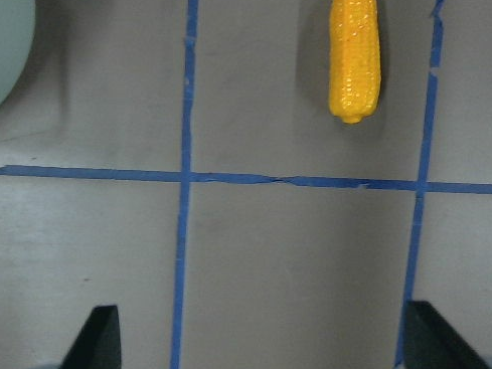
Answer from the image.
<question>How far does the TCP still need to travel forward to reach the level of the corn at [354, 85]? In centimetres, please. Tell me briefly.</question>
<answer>Still 25.4 centimeters.</answer>
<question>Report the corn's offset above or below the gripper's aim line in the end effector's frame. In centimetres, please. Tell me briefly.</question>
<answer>Roughly 8.7 centimeters up.</answer>
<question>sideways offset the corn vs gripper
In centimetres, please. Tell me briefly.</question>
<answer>Something like 10.1 centimeters to the right.</answer>
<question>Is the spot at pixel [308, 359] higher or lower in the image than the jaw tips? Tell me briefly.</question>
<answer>The spot at pixel [308, 359] is lower in the image.</answer>
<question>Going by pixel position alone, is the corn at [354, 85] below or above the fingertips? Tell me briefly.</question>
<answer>The corn at [354, 85] appears above the fingertips in the image.</answer>
